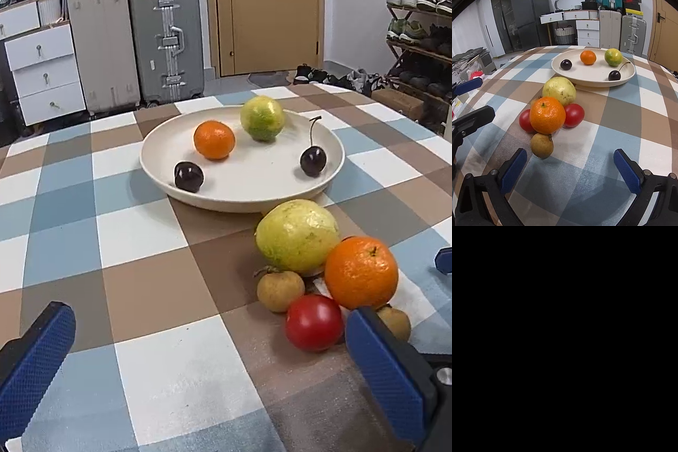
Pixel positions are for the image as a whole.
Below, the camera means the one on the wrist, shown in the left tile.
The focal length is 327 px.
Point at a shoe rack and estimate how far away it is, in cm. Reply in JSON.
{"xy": [446, 22], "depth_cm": 136.0}
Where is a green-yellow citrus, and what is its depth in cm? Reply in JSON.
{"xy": [263, 119], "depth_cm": 40.2}
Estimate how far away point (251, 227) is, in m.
0.306
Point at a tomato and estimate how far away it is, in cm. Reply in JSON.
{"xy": [312, 321], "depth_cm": 18.6}
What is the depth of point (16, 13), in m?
1.357
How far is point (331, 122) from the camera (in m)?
0.482
